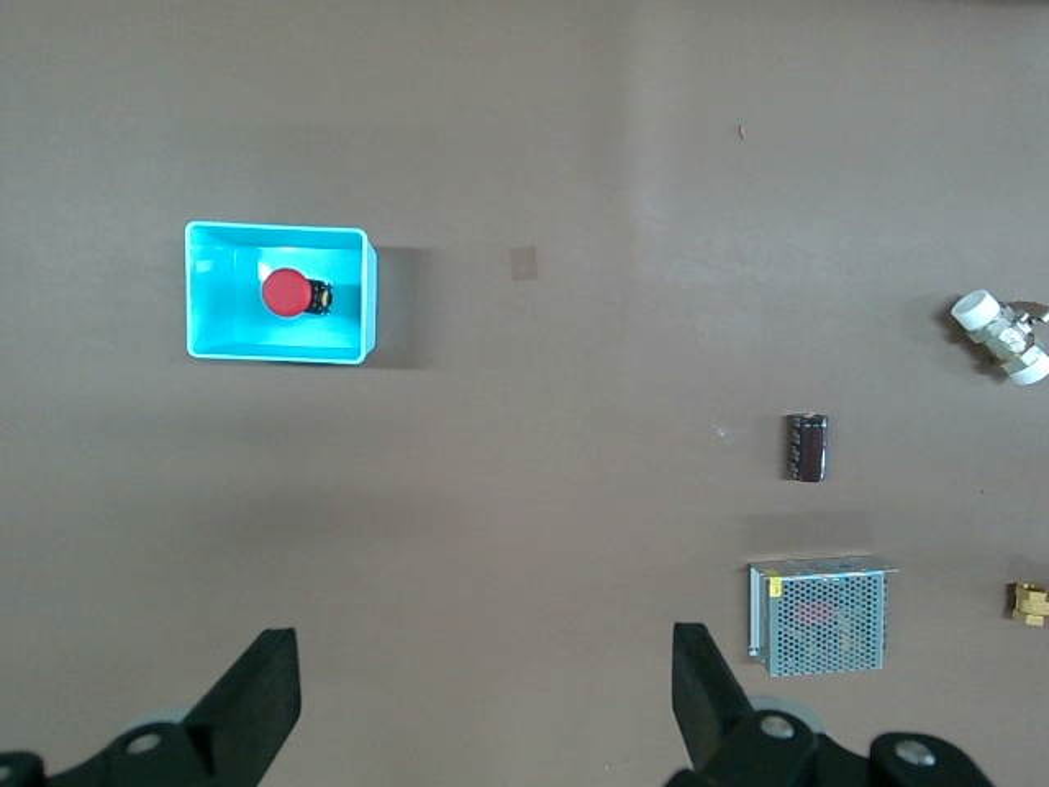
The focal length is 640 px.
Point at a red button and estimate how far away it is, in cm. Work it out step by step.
Location: (286, 291)
Edges: (263, 292), (310, 292)
Size in the image = 310 - 263 = 47 px
Physical size ≈ 3.7 cm
Depth = focal length × physical size / size in the image = 640 × 3.7 / 47 = 50.4 cm
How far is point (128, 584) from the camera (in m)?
0.60
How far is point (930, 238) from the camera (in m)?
0.59
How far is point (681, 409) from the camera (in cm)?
59.8
